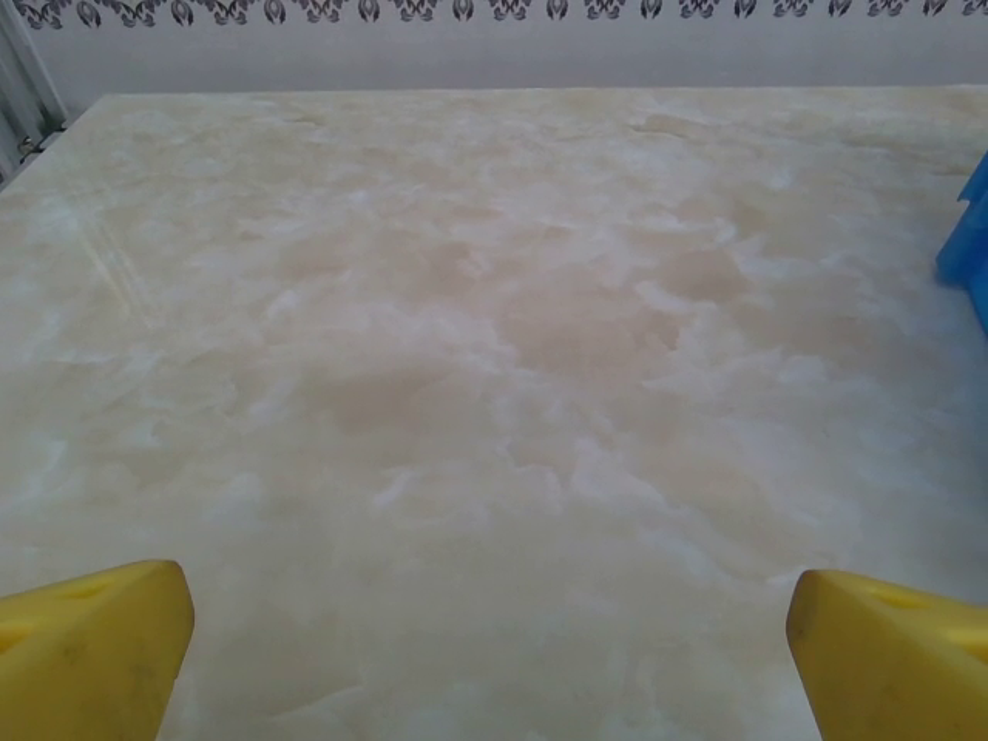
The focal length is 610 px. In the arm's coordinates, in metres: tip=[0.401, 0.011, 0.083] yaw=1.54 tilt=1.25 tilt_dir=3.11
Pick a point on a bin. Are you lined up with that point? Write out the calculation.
Bin: at (973, 232)
Where the gripper would land if it went straight down: (482, 733)
Offset right in the picture ≈ 0.192 m
Offset up in the picture ≈ 0.168 m
Picture right, in the arm's axes = (cos(yaw), sin(yaw)) = (cos(1.54), sin(1.54)) = (0.031, 1.000)
Picture up, in the arm's axes = (-sin(yaw), cos(yaw)) = (-1.000, 0.031)
Move = offset right × picture right + offset up × picture up = 0.192 × (0.031, 1.000) + 0.168 × (-1.000, 0.031) = (-0.162, 0.197) m
Goal = tip + move = (0.401, 0.011) + (-0.162, 0.197) = (0.239, 0.208) m
Distance to move = √((-0.162)² + 0.197²) = 0.255 m
Lined up (within 0.02 m)? 0.255 ≥ 0.02, so no
